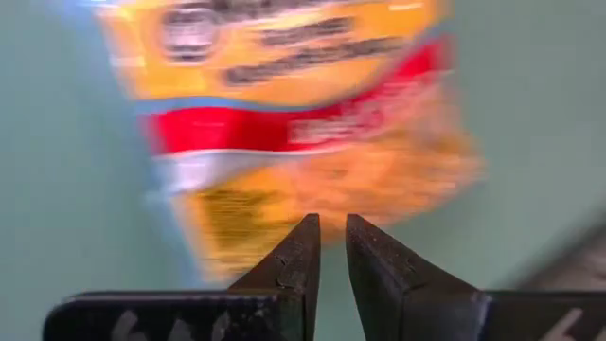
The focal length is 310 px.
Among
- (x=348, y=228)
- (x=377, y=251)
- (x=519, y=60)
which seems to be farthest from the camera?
(x=519, y=60)

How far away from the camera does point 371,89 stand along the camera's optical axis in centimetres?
11.4

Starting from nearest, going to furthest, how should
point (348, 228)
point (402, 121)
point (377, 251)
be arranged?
point (377, 251) → point (348, 228) → point (402, 121)

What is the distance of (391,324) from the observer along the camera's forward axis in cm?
6.5

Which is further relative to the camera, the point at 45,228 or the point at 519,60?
the point at 519,60

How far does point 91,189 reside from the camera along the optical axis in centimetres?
12.9

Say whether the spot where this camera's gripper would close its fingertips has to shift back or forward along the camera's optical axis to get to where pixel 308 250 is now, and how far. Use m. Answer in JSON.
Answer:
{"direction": "back", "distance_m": 0.034}

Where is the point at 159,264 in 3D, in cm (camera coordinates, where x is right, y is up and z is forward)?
(-6.4, -4.0, 13.3)

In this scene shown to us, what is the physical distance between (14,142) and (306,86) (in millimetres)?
120

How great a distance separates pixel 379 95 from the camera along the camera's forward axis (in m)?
0.115

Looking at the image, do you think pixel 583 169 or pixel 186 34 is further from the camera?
pixel 583 169

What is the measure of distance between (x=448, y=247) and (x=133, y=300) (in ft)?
0.547

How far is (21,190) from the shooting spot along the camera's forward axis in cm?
12.3

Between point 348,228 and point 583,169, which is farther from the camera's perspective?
point 583,169

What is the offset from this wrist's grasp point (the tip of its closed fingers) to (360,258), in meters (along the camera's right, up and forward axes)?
(0.005, -0.004, -0.024)

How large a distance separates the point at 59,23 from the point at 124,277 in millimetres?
109

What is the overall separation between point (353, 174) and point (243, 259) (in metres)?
0.050

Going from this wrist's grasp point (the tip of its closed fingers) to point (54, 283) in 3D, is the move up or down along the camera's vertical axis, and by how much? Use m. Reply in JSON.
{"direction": "down", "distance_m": 0.027}

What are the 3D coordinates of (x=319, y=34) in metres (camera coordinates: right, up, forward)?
(0.005, 0.049, 0.108)

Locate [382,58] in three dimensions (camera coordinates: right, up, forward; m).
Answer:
(0.029, 0.043, 0.115)

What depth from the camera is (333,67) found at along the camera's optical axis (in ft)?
0.359

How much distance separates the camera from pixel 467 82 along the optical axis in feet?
0.542

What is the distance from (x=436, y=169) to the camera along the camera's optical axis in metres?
0.127

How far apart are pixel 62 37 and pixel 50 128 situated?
0.123 feet

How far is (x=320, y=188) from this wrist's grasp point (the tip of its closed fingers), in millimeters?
14

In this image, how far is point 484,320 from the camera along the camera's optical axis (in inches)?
1.43

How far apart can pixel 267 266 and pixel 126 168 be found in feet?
0.315
